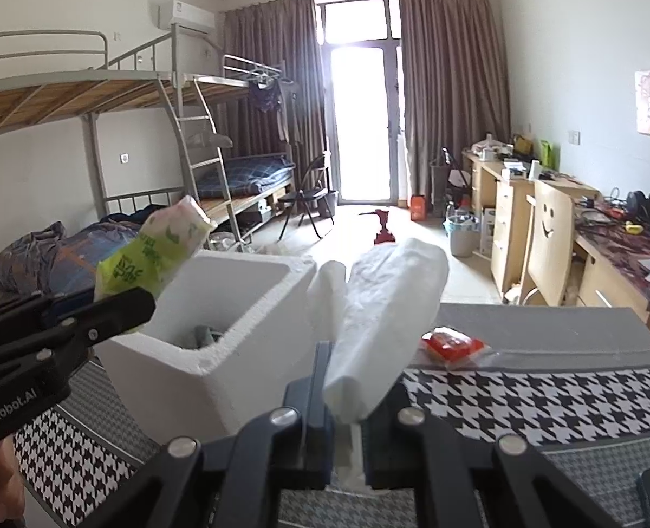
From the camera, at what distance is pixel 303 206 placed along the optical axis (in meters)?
3.618

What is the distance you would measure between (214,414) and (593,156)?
211.8 centimetres

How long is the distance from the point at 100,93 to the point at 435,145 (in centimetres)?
319.7

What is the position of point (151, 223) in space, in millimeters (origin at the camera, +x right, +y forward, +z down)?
(-87, 149, -20)

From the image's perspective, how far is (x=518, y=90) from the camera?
8.427 feet

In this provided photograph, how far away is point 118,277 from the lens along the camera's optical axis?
0.455ft

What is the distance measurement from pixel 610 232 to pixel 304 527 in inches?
44.02

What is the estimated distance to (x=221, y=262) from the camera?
1.165ft

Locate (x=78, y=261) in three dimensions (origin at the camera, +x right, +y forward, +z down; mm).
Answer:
(-1040, 1113, -12)

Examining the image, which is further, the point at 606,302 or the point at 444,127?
the point at 444,127

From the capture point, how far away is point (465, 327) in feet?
1.495

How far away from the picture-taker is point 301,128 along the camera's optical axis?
3.609m

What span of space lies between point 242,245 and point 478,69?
3.046 m

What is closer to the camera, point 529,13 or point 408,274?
point 408,274

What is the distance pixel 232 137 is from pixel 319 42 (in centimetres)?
159.6

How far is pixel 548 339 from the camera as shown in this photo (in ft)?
1.300

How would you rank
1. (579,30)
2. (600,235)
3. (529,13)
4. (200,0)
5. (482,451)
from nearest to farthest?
(482,451)
(600,235)
(579,30)
(529,13)
(200,0)

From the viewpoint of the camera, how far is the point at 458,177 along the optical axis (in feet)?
9.468

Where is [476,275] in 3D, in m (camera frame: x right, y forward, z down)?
(1.067, 2.179, 0.080)

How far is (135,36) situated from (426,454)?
352.4 cm

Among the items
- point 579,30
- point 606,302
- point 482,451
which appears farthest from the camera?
point 579,30

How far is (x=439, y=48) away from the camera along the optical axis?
2894 mm

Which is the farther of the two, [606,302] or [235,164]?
[235,164]
